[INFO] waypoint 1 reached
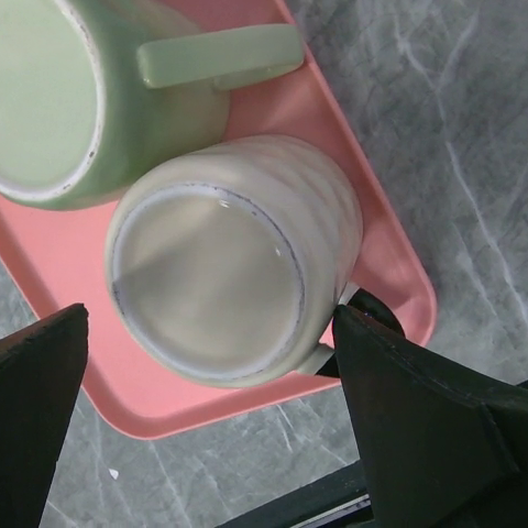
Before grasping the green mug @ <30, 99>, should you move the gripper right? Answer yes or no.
no
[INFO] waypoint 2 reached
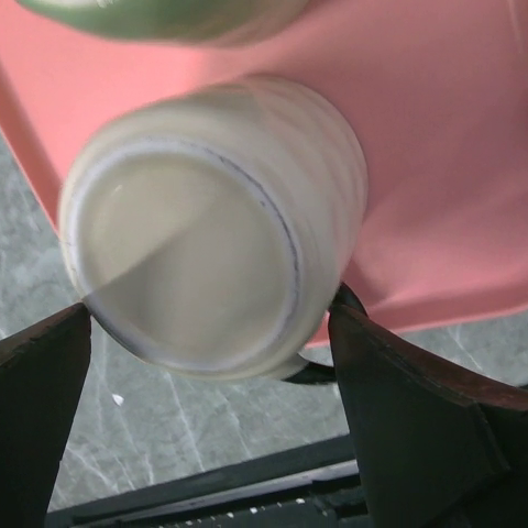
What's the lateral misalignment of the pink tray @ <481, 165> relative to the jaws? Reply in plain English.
Roughly 0.099 m to the right.
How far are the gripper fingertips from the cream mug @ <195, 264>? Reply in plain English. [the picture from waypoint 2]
About 0.037 m from the cream mug @ <195, 264>.
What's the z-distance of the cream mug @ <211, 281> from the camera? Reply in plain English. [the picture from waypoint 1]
0.136 m.
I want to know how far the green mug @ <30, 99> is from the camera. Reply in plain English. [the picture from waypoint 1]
Close to 0.141 m.
